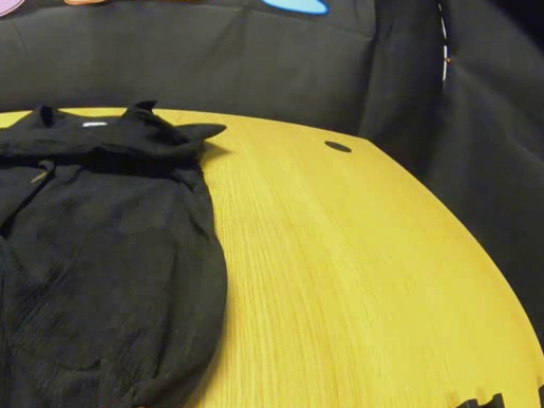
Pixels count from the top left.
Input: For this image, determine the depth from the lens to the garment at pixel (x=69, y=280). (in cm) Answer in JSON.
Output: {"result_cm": 17}
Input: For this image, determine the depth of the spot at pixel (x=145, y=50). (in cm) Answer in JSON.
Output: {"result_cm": 73}
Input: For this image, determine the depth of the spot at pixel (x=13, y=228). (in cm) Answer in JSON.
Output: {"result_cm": 20}
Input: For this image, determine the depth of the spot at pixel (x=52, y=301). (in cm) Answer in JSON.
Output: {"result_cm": 15}
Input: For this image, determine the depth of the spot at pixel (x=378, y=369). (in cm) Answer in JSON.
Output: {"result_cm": 18}
